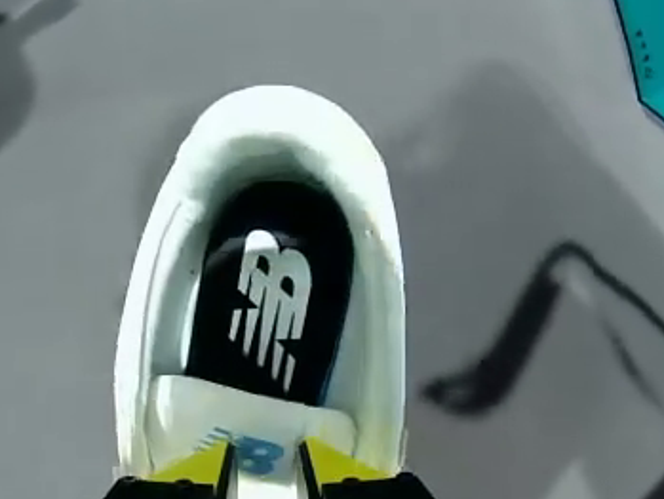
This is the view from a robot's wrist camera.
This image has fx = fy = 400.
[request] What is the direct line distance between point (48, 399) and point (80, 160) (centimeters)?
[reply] They're about 13.3 cm apart.
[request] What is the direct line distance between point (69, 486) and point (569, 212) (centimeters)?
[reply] They're about 33.9 cm apart.
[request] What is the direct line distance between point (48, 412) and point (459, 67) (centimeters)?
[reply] They're about 30.9 cm apart.
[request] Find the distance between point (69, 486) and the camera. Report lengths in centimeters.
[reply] The depth is 16.4 cm.
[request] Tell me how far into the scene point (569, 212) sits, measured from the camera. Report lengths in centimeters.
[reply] 22.0 cm or so.
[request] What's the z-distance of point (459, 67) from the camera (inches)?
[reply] Roughly 8.6 in.
